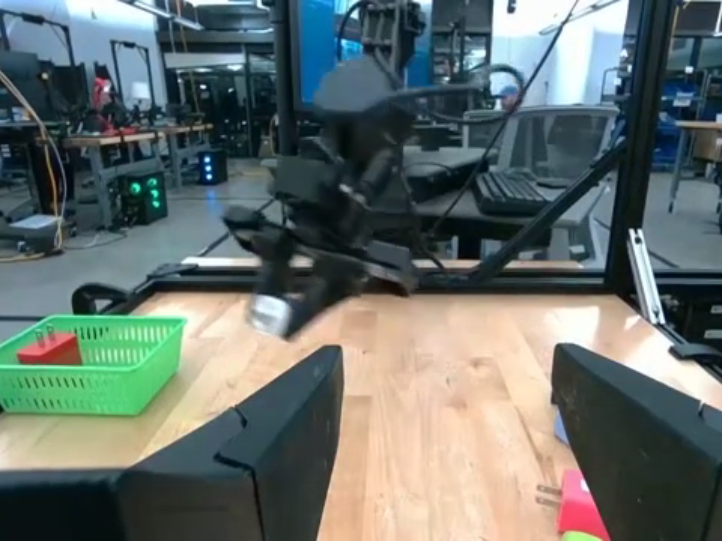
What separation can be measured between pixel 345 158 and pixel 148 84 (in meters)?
5.369

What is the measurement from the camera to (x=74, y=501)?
0.122ft

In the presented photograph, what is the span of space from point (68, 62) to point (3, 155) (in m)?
1.045

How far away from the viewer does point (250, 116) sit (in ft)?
17.530

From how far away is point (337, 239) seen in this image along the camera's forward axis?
1.360ft

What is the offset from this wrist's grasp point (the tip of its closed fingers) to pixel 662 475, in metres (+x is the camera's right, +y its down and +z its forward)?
(0.023, 0.009, -0.043)

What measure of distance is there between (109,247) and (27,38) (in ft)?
6.496

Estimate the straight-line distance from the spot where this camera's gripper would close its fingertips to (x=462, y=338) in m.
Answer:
0.513

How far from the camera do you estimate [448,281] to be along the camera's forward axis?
2.473ft

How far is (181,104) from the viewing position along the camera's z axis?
204.34 inches

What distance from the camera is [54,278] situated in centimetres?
339.5

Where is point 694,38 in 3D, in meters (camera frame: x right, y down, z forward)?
(3.099, -2.166, 4.275)

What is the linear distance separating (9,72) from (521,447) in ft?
15.978

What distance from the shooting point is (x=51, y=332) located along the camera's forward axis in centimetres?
51.2

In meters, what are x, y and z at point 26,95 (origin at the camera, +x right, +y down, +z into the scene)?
(-2.628, -1.382, 4.059)

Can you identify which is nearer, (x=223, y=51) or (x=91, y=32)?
(x=91, y=32)

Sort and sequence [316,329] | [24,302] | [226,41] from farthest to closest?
1. [226,41]
2. [24,302]
3. [316,329]

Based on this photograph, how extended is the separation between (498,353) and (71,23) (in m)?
5.381

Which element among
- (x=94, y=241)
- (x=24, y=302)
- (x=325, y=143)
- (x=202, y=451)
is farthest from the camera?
(x=94, y=241)

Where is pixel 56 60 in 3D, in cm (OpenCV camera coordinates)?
(-267.7, -185.3, 452.5)

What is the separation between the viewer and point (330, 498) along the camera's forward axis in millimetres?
366

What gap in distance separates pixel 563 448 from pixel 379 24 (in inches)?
18.65

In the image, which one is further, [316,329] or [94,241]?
[94,241]

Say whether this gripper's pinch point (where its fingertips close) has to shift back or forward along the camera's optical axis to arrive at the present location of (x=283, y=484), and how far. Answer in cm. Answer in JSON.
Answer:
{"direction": "back", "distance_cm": 3.9}

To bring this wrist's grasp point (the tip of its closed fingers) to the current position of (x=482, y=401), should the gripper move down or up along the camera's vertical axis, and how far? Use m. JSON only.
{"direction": "down", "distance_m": 0.111}

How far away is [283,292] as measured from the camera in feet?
1.375

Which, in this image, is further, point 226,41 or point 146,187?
point 226,41
